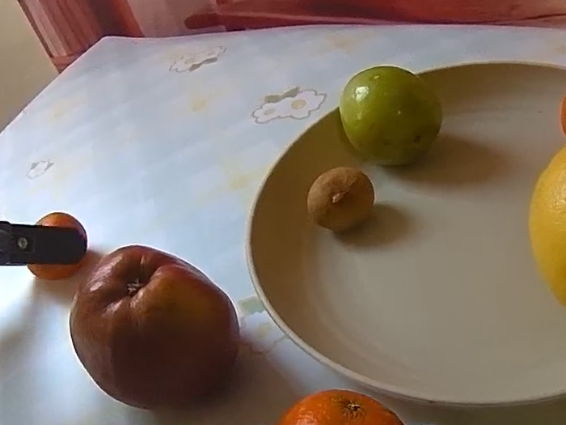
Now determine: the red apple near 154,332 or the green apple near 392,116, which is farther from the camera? It's the green apple.
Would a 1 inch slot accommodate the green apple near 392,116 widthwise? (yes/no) no
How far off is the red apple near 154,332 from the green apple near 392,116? That's roughly 5.5 inches.
